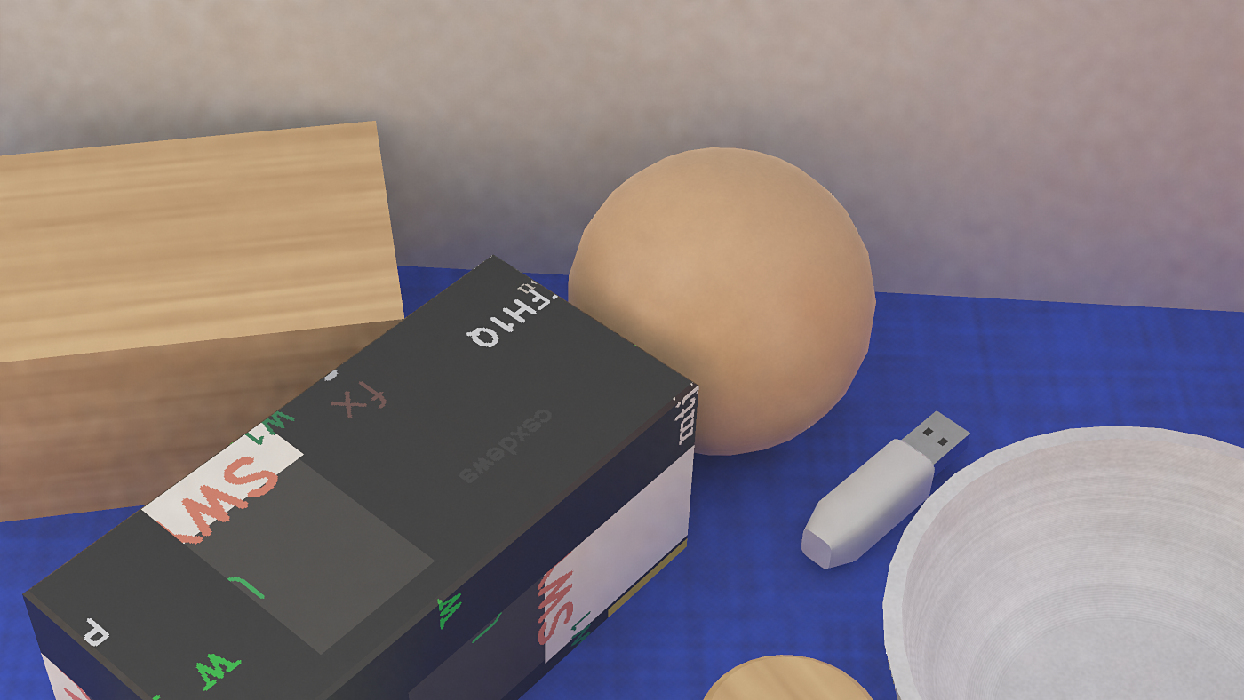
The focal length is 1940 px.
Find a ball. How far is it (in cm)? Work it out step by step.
Location: (733, 289)
Edges: (638, 173), (832, 406)
Size in pixels = √((832 - 638)² + (406 - 173)²) = 303 px
Physical size ≈ 5.4 cm
Depth = focal length × physical size / size in pixels = 1940 × 5.4 / 303 = 34.6 cm
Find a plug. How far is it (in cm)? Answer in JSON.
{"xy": [881, 492], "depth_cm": 35.0}
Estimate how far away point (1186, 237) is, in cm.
38.8
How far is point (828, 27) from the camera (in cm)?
35.6
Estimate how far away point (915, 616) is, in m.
0.318
